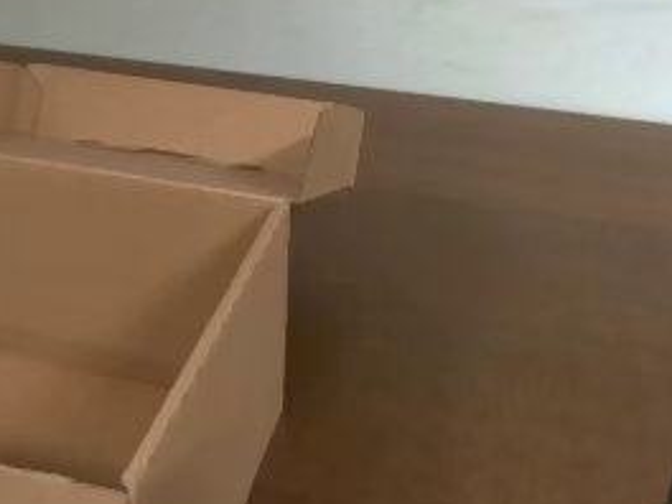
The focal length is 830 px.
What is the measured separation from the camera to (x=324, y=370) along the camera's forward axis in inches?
14.54

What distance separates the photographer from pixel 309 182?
12.99 inches

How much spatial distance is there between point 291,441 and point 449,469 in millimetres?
62

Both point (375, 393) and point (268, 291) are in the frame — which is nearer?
point (268, 291)

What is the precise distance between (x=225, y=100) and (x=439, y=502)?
0.730 feet

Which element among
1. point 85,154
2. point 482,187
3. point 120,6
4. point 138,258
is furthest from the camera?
point 120,6

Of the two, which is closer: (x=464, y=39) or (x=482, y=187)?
(x=482, y=187)

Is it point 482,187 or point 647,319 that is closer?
point 647,319

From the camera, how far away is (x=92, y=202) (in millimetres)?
306

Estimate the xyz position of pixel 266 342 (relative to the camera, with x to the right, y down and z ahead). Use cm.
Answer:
(-2.5, 3.1, 28.7)

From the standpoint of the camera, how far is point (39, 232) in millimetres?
320

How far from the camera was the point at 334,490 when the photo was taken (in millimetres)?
316

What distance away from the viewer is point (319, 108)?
1.355ft

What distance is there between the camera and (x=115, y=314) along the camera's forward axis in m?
0.334

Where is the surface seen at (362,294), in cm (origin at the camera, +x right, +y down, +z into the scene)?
(1.2, 2.0, 41.7)

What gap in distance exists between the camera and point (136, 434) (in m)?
0.331

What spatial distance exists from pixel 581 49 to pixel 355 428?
0.365m

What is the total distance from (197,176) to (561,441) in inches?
7.05

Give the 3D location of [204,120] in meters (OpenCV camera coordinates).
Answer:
(-0.069, -0.069, 0.426)

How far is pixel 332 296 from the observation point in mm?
414

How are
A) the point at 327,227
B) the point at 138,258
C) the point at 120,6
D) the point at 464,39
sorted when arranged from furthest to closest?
1. the point at 120,6
2. the point at 464,39
3. the point at 327,227
4. the point at 138,258

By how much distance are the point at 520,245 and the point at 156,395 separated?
21.8 cm

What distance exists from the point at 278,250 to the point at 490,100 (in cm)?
38.2
